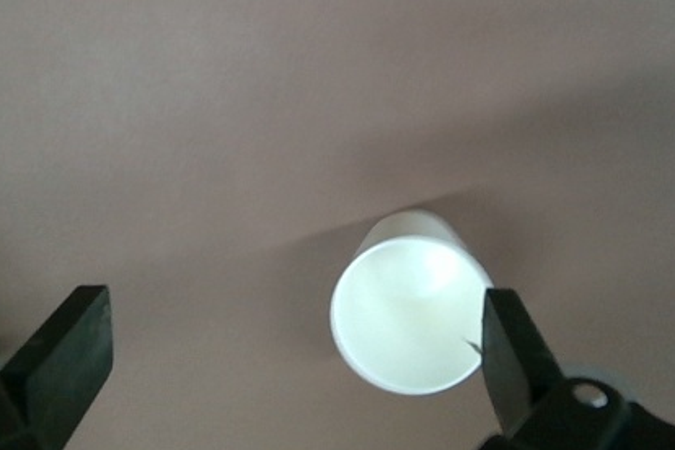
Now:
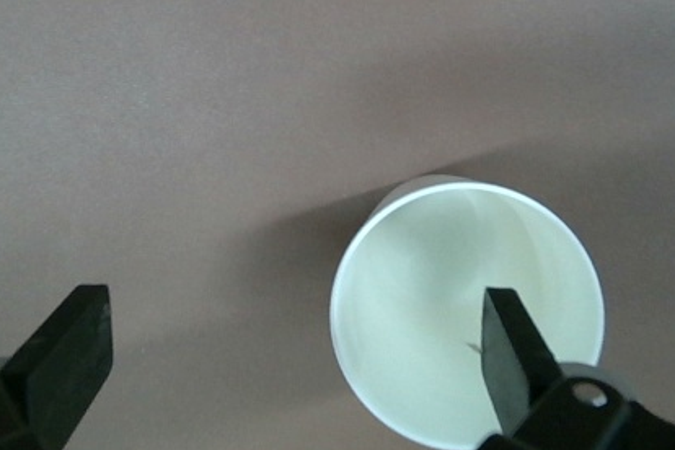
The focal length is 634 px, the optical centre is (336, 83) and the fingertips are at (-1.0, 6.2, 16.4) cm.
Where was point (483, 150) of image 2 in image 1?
[447, 193]
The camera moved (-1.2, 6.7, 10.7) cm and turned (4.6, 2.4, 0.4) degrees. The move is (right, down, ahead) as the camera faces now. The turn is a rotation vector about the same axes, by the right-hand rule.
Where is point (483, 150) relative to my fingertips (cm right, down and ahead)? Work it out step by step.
Match in image 1: (447, 193)
Lens distortion: small
Corrected for the turn = (447, 193) rotated by (-4.6, -2.4, -0.4) degrees = (422, 245)
Disparity in y = 245 - 150 = 95 px
Pixels from centre = 245 - 83 = 162 px
Depth = (focal length × move down - pixels from centre × move ahead) / disparity = (634 × 6.7 - 162 × 10.7) / 95 = (4247.8 - 1733.4) / 95 = 2514.4 / 95 = 26.5 cm
Right of the camera = (x - centre x) × depth / focal length = (483 - 336) × 26.5 / 634 = 6.1 cm
Down from the camera = (y - centre y) × depth / focal length = (150 - 83) × 26.5 / 634 = 2.8 cm
From the fingertips = (right, down, depth) - fingertips = (6.1, 2.8, 26.5) - (-1.0, 6.2, 16.4) = (7.1, -3.4, 10.1) cm
If I closed now, would that point be between the fingertips? no
